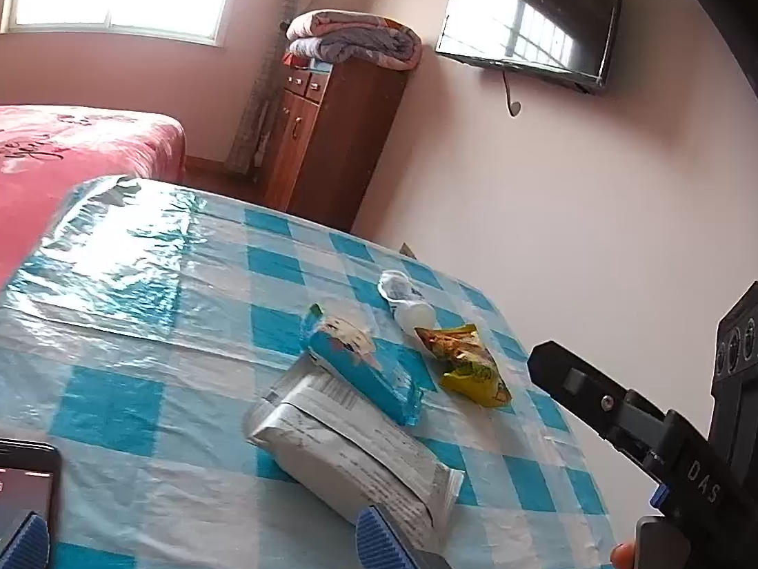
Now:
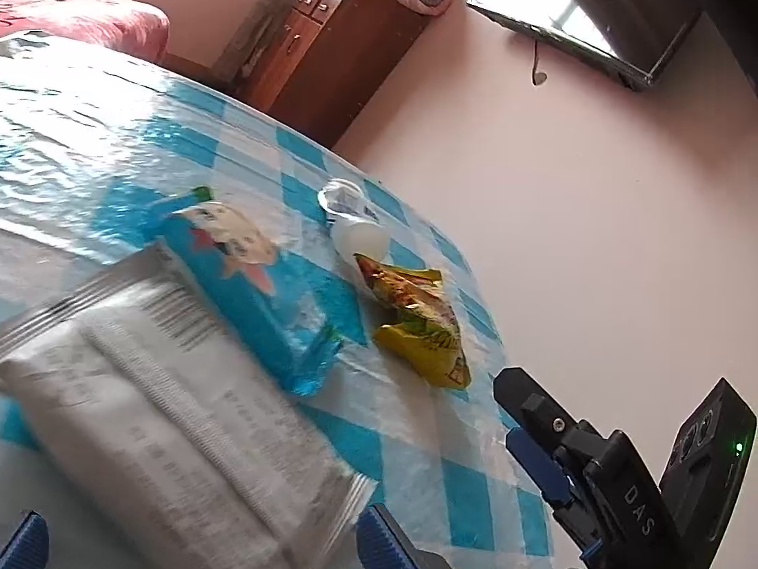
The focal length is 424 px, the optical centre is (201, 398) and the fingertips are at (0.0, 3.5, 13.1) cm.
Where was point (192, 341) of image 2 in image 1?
[350, 405]
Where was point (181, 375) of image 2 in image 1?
[352, 424]
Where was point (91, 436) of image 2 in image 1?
[323, 460]
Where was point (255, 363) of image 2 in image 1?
[382, 413]
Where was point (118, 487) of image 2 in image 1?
[341, 484]
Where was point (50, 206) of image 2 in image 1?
[224, 332]
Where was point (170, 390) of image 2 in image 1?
[350, 431]
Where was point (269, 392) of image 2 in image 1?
[394, 427]
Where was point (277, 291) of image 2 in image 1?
[383, 367]
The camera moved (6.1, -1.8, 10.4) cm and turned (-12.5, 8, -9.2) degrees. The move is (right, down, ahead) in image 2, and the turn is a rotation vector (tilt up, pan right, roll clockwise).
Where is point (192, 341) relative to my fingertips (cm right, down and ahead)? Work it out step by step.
In image 1: (350, 405)
Lens distortion: too large to triangulate
Depth by eye ≈ 14.7 cm
Right of the camera = (x - centre x) · depth / focal length = (192 - 201) · 14.7 / 424 = -0.3 cm
Down from the camera = (y - centre y) · depth / focal length = (341 - 398) · 14.7 / 424 = -2.0 cm
Offset = (right, down, depth) - fingertips = (-0.3, -2.0, 14.7) - (0.0, 3.5, 13.1) = (-0.3, -5.5, 1.6) cm
Between the fingers? no
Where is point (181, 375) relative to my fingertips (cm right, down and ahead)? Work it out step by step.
In image 1: (352, 424)
Lens distortion: too large to triangulate
Depth by eye ≈ 13.7 cm
Right of the camera = (x - centre x) · depth / focal length = (181 - 201) · 13.7 / 424 = -0.6 cm
Down from the camera = (y - centre y) · depth / focal length = (375 - 398) · 13.7 / 424 = -0.7 cm
Offset = (right, down, depth) - fingertips = (-0.6, -0.7, 13.7) - (0.0, 3.5, 13.1) = (-0.6, -4.2, 0.6) cm
Between the fingers? no
